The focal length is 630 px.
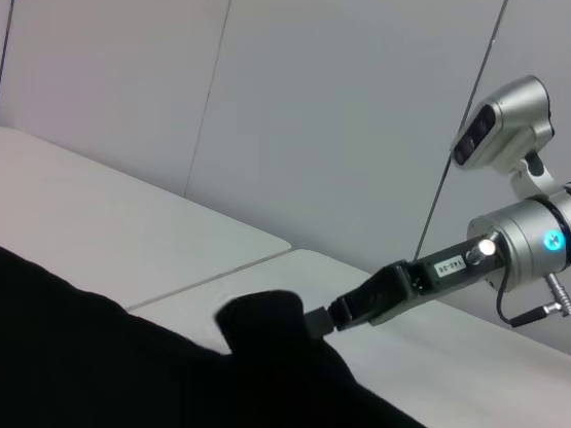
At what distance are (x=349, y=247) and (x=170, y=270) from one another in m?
0.321

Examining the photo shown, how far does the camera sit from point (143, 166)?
1.033m

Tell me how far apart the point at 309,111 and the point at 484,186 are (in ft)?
0.885

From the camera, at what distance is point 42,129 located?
42.76 inches

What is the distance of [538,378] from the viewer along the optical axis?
67.9 cm

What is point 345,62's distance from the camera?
89.2 cm

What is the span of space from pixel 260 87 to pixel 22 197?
0.368m

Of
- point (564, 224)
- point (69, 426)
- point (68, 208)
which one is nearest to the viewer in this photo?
point (69, 426)

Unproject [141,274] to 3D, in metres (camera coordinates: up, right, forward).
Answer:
(-0.063, -0.150, 0.659)

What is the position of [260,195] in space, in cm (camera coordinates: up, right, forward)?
(2.8, -3.8, 96.7)

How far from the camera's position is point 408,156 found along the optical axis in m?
0.876

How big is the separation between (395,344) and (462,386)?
0.084m

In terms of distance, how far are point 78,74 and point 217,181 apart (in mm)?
297

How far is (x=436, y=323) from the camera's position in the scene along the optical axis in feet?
2.491

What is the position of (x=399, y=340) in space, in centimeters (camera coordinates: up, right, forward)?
(-13.7, 12.4, 67.7)

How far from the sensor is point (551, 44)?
2.603 feet

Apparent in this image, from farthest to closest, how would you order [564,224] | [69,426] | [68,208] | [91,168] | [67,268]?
[91,168]
[68,208]
[67,268]
[564,224]
[69,426]

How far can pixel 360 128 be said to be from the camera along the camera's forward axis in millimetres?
896

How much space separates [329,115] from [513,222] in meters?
0.462

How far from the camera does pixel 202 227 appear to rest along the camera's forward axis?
34.31 inches

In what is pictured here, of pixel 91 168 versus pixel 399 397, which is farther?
pixel 91 168

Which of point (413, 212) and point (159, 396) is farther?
point (413, 212)

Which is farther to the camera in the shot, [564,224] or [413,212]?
[413,212]
